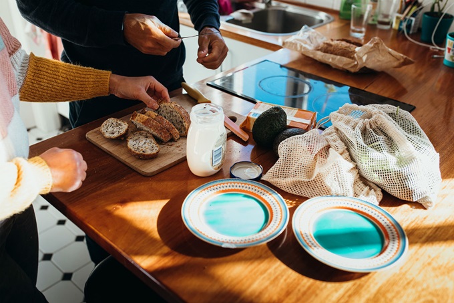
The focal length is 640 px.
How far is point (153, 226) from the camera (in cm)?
115.2
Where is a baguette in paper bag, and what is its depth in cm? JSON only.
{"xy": [346, 52], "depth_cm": 178.2}
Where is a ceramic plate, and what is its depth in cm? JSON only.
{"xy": [349, 233], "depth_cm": 112.6}
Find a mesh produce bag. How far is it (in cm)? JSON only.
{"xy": [319, 168], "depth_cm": 123.3}
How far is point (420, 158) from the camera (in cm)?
121.7
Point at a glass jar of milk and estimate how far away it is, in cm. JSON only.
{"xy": [206, 140], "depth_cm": 122.4}
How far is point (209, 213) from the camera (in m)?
1.159
